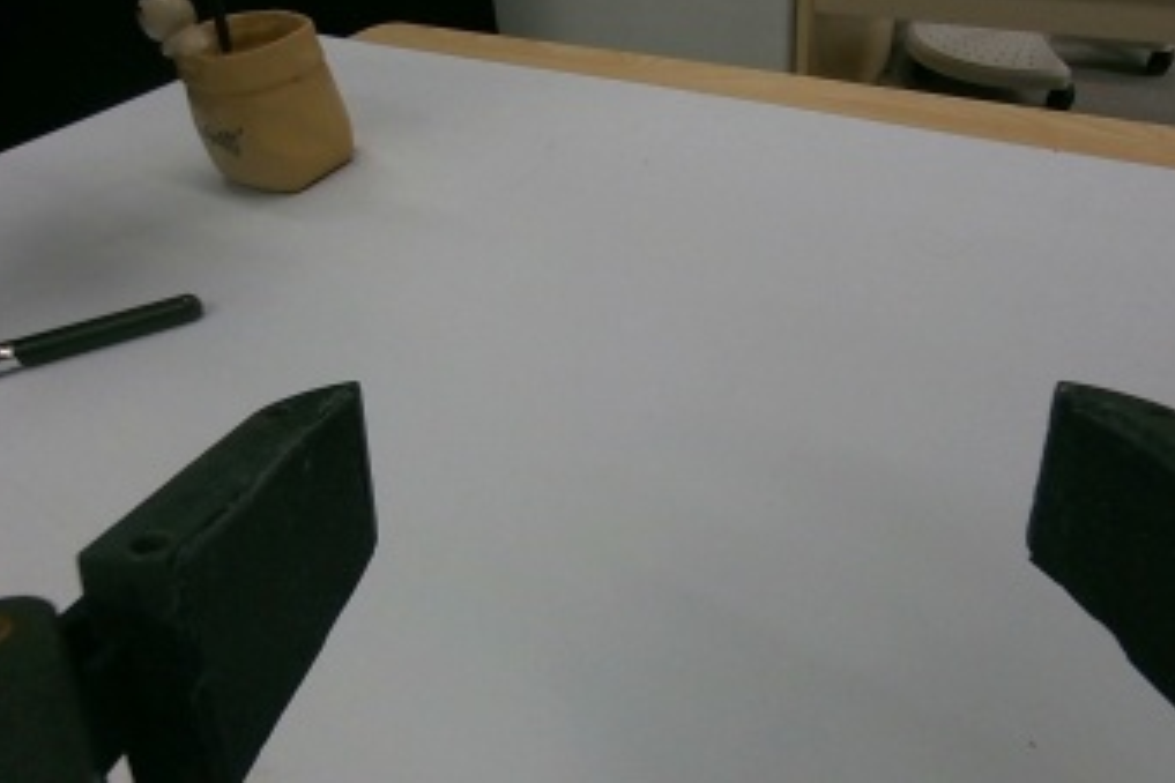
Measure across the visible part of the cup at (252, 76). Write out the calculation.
Real size ≈ 7.4 cm
Opposite edges: (193, 107), (319, 42)
Size in the image = √((319 − 193)² + (107 − 42)²) = 142 px
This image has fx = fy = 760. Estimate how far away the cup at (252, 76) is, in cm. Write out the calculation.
Depth = focal length × real size ÷ size in the image = 760 × 7.4 ÷ 142 = 39.6 cm
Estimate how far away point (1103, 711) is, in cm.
17.7
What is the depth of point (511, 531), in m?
0.23
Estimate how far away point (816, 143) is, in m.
0.41
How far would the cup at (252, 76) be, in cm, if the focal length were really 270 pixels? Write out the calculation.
Depth = focal length × real size ÷ size in the image = 270 × 7.4 ÷ 142 = 14.1 cm
